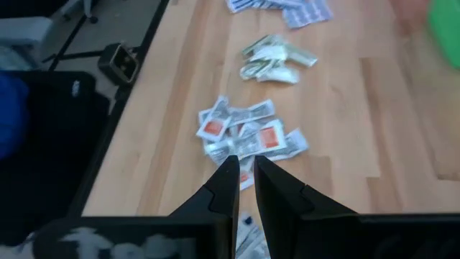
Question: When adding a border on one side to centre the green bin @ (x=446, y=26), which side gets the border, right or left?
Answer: right

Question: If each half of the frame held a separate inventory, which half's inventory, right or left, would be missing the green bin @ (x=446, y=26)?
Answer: left

